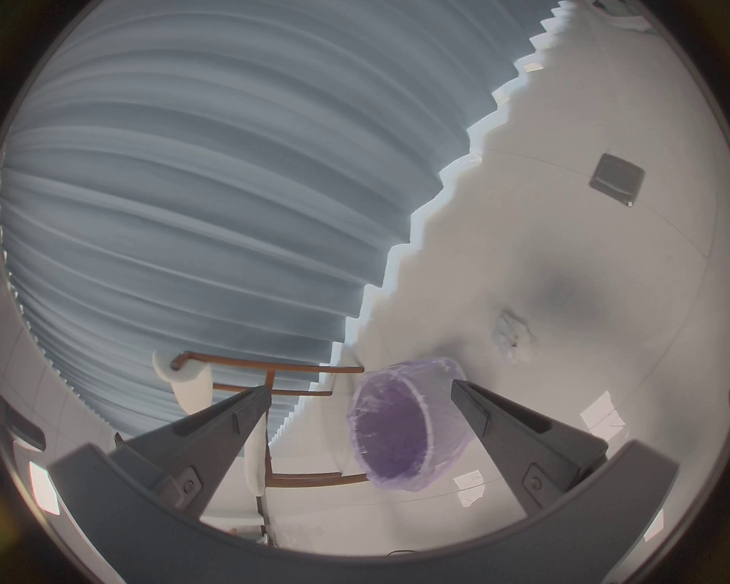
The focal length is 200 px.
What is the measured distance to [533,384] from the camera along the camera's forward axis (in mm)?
305

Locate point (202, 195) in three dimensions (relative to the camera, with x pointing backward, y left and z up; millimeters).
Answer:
(-466, 502, 297)

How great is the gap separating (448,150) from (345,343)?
38.56 inches

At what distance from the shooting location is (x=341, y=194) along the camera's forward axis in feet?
1.90

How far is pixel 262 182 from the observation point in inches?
20.07

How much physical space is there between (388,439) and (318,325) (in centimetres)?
64.2

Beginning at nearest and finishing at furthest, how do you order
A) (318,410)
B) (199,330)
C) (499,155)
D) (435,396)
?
(435,396), (499,155), (199,330), (318,410)

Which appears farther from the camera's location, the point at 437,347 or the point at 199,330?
the point at 199,330

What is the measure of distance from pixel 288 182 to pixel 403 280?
52.5 cm

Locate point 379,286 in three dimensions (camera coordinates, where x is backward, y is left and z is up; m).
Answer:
(-0.809, -0.062, 0.024)

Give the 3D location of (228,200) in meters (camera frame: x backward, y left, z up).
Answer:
(-0.512, 0.427, 0.289)

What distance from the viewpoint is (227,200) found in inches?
20.11

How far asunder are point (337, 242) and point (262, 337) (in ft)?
1.96

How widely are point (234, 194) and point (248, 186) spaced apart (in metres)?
0.05

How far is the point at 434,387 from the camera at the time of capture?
279 millimetres

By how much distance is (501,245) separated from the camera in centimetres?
44.3

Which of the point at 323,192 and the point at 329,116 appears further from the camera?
the point at 323,192

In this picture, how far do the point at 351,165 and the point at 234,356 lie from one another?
3.279ft

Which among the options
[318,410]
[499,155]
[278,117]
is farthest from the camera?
[318,410]

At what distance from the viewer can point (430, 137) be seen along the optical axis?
1.715 ft

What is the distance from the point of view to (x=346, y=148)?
1.668 ft

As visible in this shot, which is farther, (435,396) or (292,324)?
(292,324)

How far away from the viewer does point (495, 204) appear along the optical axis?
1.552 feet
